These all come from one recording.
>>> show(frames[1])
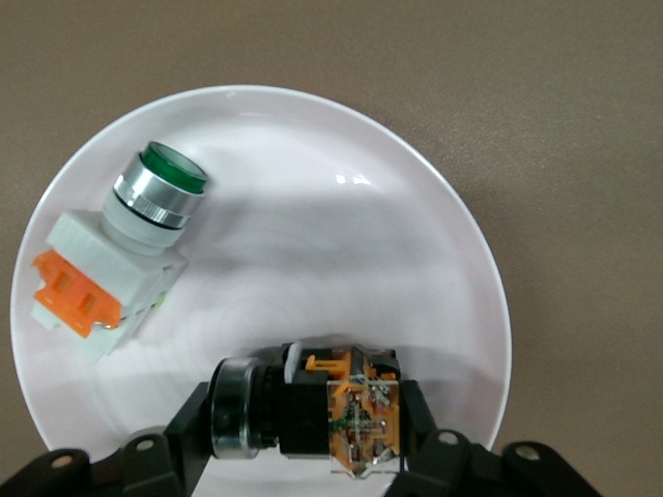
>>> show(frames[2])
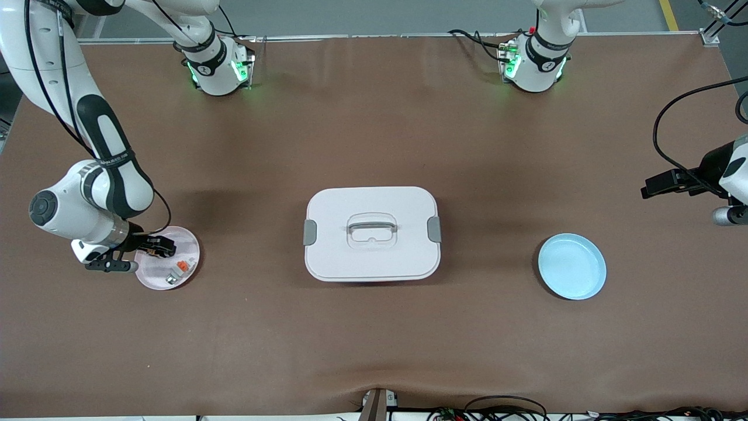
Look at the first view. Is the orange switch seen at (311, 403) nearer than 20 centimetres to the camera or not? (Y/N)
Y
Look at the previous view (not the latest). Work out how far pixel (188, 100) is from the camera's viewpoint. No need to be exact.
around 13 centimetres
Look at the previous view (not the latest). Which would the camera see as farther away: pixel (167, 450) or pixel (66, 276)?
pixel (66, 276)
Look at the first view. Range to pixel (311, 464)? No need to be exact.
around 16 centimetres
